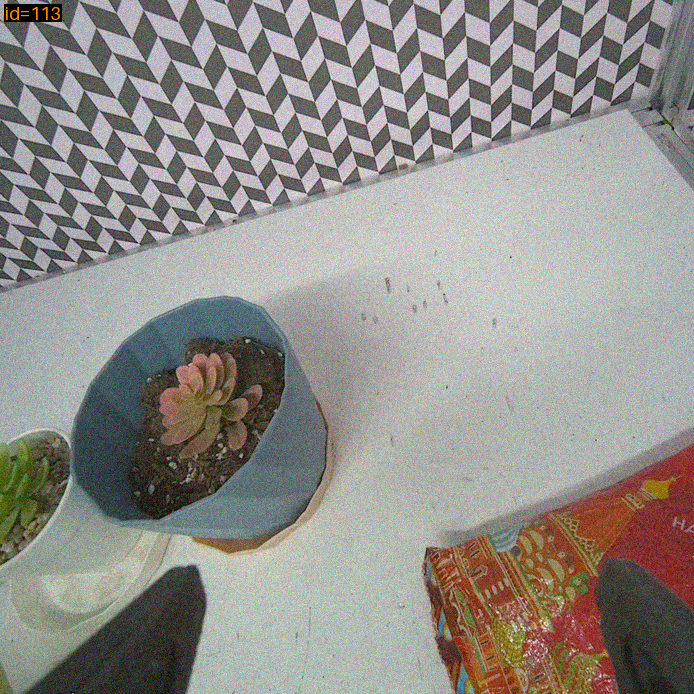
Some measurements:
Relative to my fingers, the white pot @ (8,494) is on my left.
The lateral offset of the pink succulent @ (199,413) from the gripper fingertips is 4.0 inches left.
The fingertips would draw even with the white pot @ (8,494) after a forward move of 4.9 inches.
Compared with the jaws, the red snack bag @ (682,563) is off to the right.
